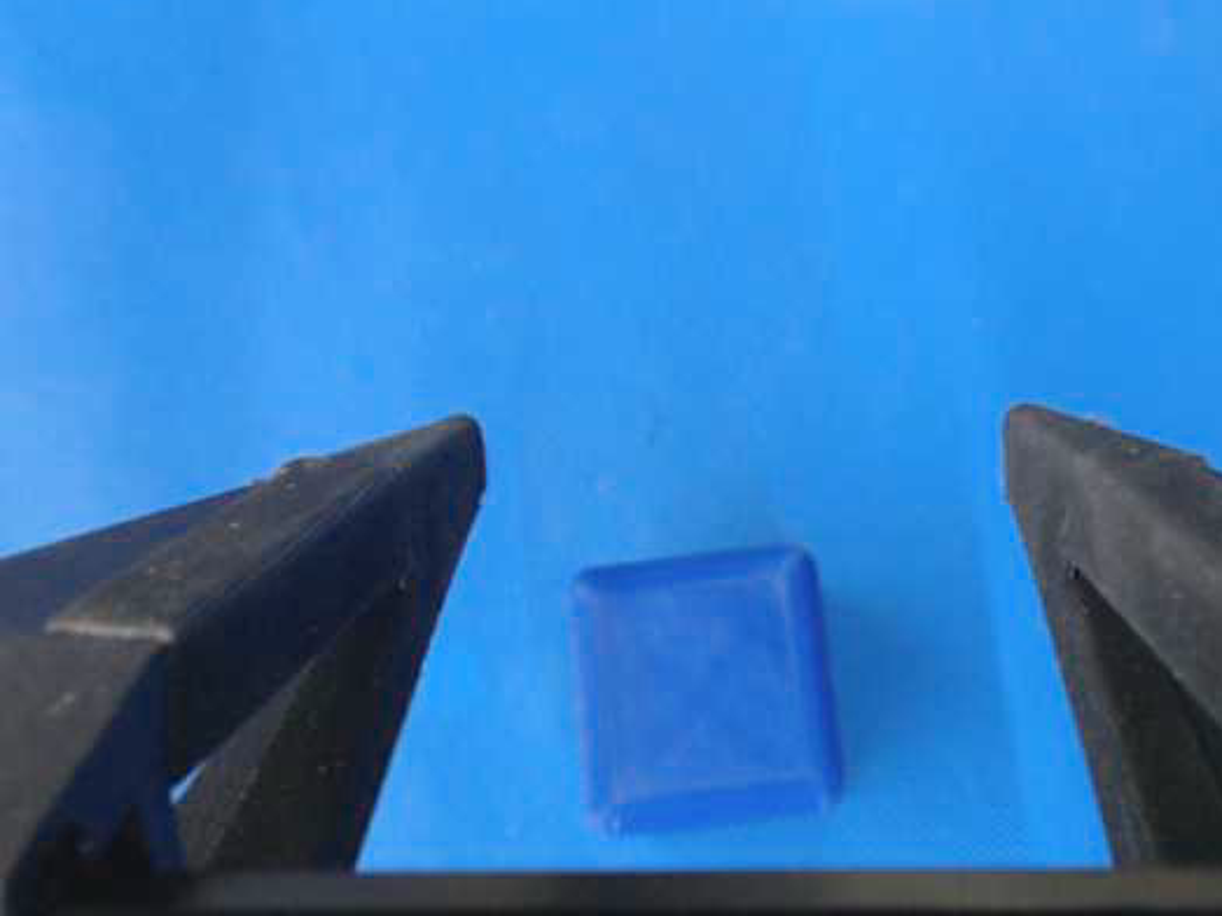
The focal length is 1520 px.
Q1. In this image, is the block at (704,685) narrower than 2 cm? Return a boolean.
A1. False

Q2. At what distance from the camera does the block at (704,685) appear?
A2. 22.2 cm.

